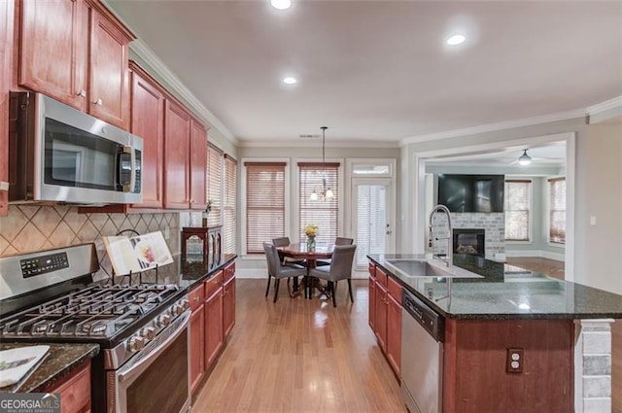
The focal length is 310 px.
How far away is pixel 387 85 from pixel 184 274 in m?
2.64

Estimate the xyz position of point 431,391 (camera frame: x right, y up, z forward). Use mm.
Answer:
(661, -1018, 1729)

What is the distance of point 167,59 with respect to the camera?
107 inches

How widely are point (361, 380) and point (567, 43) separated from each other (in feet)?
10.2

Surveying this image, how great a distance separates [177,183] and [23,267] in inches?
49.9

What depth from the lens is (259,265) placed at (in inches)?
244

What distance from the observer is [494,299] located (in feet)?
5.68

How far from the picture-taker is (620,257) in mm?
4035

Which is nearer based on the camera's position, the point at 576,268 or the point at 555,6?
the point at 555,6

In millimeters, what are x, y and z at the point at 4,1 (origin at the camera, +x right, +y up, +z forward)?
(-1070, 715, 1095)

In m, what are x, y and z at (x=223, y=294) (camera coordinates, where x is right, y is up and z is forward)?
(-0.80, -0.81, 2.86)

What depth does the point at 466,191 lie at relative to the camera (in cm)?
852

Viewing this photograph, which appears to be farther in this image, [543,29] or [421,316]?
[543,29]

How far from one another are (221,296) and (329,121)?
3.01 metres

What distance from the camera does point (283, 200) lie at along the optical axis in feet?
20.3

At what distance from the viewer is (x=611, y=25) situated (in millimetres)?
2184

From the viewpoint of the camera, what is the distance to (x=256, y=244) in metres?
6.21

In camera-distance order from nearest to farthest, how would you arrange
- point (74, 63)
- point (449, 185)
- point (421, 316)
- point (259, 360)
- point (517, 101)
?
point (74, 63) < point (421, 316) < point (259, 360) < point (517, 101) < point (449, 185)

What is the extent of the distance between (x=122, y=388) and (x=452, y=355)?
4.88 ft

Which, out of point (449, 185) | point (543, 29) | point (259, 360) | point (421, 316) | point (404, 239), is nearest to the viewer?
point (421, 316)

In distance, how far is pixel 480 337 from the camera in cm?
156

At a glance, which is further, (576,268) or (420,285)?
(576,268)

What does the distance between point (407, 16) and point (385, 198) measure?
14.6ft
